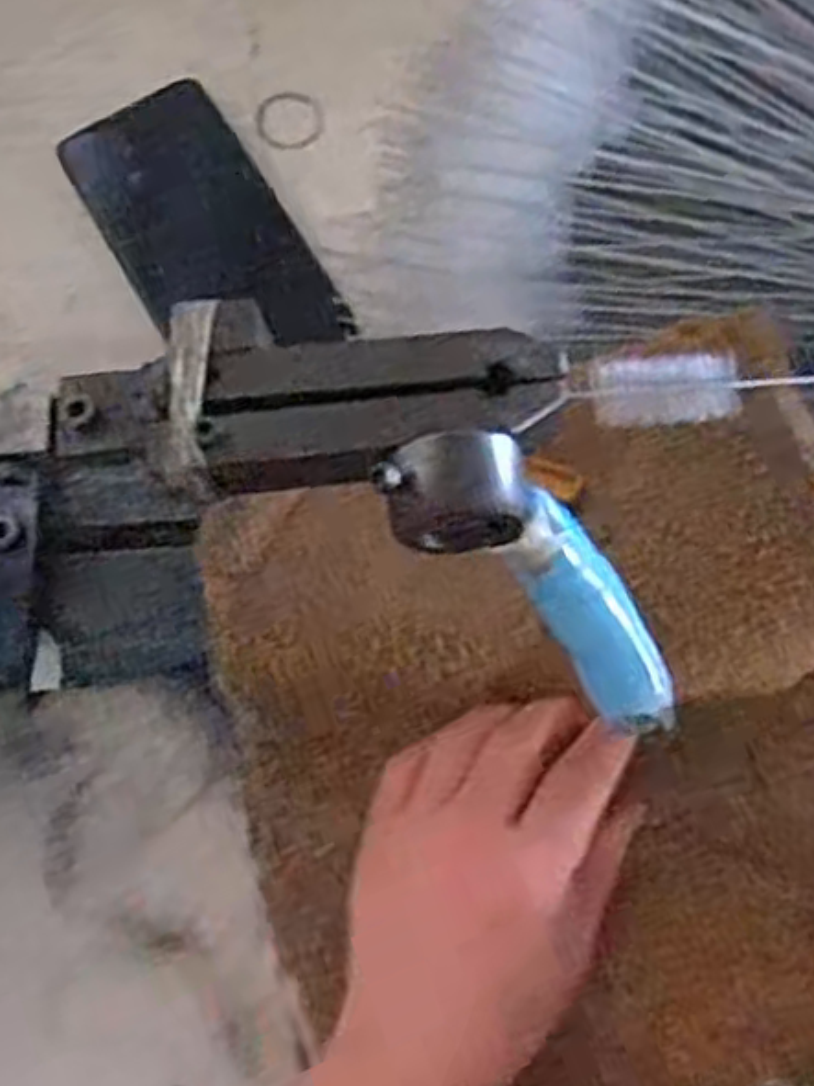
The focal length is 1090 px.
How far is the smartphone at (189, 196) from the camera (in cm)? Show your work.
Opposite edges: (171, 83), (334, 342)
True span across the view ≈ 14.1 cm
Span in the image = √((334 − 171)² + (342 − 83)²) = 306 px
Depth = focal length × true span ÷ span in the image = 1090 × 14.1 ÷ 306 = 50.2 cm
